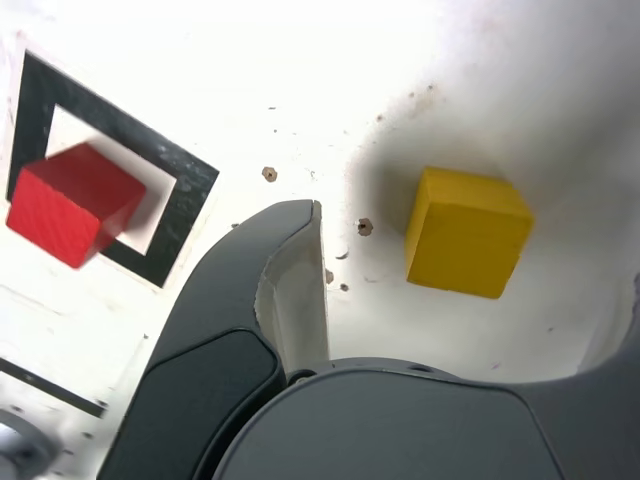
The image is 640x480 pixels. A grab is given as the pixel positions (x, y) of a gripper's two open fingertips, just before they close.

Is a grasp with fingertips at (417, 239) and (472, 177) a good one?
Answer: No

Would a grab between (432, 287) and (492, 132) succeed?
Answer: Yes

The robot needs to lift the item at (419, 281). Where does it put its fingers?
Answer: [[384, 207], [541, 210]]

